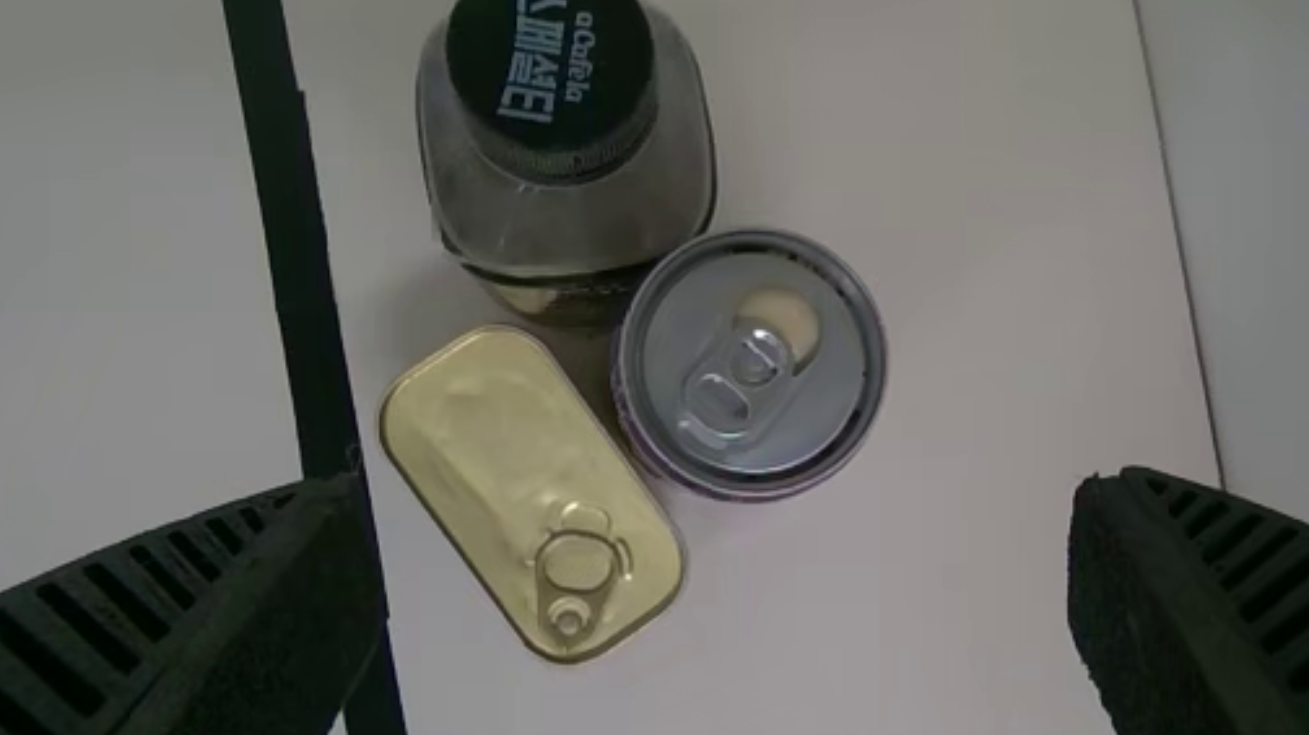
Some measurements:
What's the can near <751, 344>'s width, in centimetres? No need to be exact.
roughly 5cm
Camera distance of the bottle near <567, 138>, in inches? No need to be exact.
Somewhere near 7in.
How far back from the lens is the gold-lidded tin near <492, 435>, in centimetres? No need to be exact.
It's roughly 30cm from the lens.
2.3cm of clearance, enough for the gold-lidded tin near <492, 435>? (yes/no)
no
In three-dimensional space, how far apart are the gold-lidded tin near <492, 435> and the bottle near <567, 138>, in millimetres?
~130mm
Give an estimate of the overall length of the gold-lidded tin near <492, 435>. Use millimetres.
My estimate is 99mm.
